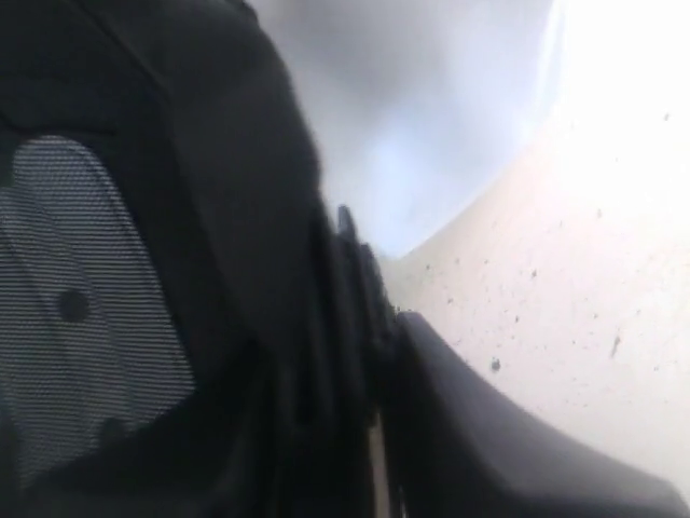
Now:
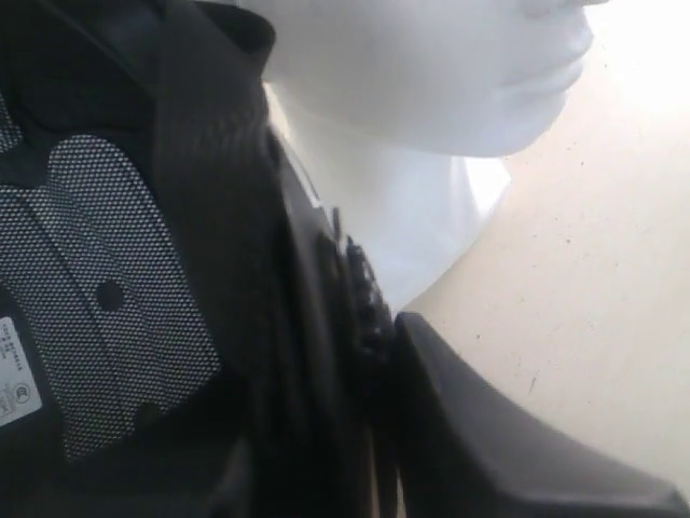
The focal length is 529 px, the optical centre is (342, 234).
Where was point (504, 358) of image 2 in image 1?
[562, 308]
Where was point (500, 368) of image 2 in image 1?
[557, 323]
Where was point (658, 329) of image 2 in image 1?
out of view
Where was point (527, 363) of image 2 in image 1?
[597, 314]
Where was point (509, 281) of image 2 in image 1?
[567, 186]
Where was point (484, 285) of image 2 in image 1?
[530, 193]
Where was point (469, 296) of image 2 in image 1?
[507, 211]
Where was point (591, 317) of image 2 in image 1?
[688, 242]
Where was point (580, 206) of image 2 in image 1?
[669, 65]
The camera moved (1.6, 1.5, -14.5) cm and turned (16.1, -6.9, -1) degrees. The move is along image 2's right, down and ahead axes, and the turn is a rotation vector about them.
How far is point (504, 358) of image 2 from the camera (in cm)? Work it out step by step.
In image 1: (562, 308)
Lens distortion: small
With the camera's turn undone = (562, 308) rotated by (-16.1, 6.9, 1) degrees = (663, 486)
Parallax in x = 663 - 504 = 159 px
Pixels from centre = 663 - 342 = 321 px
Depth = (focal length * move right - pixels from centre * move ahead) / parallax = (529 * 1.6 - 321 * (-14.5)) / 159 = (846.4 - (-4654.5)) / 159 = 5500.9 / 159 = 34.6 cm
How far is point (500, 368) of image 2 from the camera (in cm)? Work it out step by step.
In image 1: (557, 323)
Lens distortion: small
With the camera's turn undone = (557, 323) rotated by (-16.1, 6.9, 1) degrees = (659, 505)
Parallax in x = 659 - 500 = 159 px
Pixels from centre = 659 - 342 = 317 px
Depth = (focal length * move right - pixels from centre * move ahead) / parallax = (529 * 1.6 - 317 * (-14.5)) / 159 = (846.4 - (-4596.5)) / 159 = 5442.9 / 159 = 34.2 cm
